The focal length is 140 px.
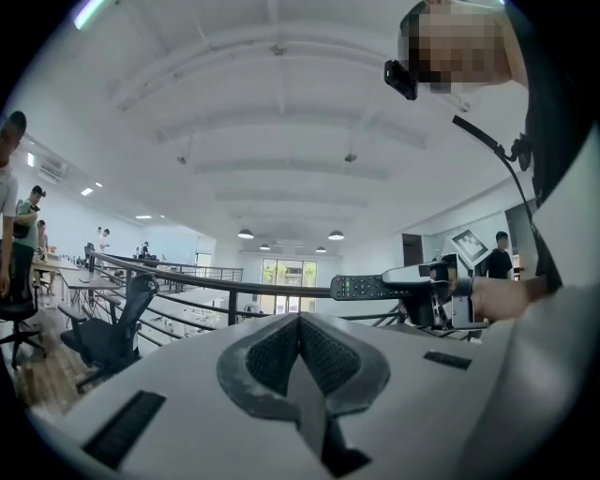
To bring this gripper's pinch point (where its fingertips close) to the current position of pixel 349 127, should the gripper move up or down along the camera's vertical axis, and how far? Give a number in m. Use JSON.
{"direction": "up", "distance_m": 2.471}

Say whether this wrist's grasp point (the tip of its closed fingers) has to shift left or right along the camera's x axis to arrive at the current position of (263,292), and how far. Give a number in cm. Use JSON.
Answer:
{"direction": "left", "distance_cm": 28.2}

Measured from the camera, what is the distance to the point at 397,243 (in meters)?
4.37

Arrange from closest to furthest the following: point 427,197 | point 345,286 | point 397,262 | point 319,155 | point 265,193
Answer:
1. point 345,286
2. point 427,197
3. point 319,155
4. point 397,262
5. point 265,193

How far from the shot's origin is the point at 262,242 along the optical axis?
853.7 centimetres

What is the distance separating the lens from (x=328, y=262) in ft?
27.68

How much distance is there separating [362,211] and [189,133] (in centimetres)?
656.1

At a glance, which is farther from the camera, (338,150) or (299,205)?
(299,205)

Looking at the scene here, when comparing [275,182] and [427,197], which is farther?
[275,182]

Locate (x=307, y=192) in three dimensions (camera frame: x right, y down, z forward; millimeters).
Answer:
(292, -1925, 5134)

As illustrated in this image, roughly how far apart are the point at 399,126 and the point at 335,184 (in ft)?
8.60

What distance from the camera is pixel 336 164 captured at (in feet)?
12.09

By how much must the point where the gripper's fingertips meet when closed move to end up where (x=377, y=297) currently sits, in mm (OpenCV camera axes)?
(110, 29, 85)

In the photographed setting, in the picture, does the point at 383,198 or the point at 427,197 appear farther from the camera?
the point at 383,198

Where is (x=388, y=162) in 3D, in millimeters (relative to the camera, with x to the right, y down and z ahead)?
(2430, -2241, 3225)

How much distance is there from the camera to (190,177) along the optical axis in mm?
3839

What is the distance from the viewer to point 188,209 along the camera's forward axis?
4244 millimetres

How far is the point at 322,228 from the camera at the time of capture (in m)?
7.89

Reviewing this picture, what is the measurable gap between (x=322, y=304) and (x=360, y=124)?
28.648 feet

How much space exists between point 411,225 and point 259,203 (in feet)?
17.91

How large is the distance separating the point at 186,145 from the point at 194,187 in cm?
176.6

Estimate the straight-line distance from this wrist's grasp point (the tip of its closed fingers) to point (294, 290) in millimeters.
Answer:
972

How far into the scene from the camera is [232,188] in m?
4.93

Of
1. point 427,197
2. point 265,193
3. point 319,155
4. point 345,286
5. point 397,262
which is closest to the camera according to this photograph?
point 345,286

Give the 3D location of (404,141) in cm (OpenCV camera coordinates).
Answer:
(231.2, -228.6, 231.5)

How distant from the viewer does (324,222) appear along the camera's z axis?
286.90 inches

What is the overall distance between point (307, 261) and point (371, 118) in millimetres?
7400
